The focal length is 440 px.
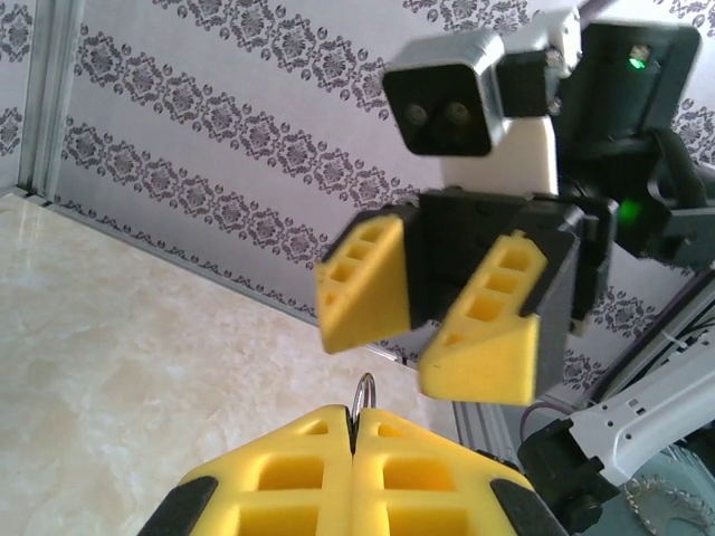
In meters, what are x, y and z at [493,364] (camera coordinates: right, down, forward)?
(0.044, 0.029, 0.135)

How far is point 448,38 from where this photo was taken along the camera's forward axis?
0.544 feet

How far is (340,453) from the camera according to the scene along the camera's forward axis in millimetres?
72

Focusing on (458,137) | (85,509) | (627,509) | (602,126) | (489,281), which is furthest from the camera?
(627,509)

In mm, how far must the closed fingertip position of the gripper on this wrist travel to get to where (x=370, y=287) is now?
91

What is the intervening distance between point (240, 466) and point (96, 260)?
1.976ft

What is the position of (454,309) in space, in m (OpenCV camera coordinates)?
(0.035, 0.013, 0.146)

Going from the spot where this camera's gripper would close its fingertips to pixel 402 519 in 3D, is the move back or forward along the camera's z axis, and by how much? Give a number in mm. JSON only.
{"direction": "back", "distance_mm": 34}

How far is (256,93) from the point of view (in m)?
0.615

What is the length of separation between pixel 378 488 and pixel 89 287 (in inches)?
22.36

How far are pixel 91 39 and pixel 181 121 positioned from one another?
6.06 inches

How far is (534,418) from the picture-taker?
740mm

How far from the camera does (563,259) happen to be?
0.144m

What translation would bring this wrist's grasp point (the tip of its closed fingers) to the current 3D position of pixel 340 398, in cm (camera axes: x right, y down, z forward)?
(-1.4, 12.9, 47.4)

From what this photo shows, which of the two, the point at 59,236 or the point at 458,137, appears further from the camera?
the point at 59,236

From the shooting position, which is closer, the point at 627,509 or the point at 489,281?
the point at 489,281

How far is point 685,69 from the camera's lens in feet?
0.691

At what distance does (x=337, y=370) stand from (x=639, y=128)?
1.565 ft

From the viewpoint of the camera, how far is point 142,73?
0.613 m

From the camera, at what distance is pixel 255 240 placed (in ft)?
2.356

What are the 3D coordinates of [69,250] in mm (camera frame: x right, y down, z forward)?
(-367, -27, 570)

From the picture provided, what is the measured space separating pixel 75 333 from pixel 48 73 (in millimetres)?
387

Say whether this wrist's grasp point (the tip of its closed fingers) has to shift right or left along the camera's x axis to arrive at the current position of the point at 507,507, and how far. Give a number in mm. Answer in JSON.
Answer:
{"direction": "right", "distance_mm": 20}

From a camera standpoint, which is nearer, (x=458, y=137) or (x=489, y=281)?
(x=489, y=281)

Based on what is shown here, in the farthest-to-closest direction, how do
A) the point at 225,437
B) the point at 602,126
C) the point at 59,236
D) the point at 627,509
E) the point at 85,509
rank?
the point at 627,509 → the point at 59,236 → the point at 225,437 → the point at 85,509 → the point at 602,126

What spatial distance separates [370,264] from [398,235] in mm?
21

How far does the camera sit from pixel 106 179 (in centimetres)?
68.9
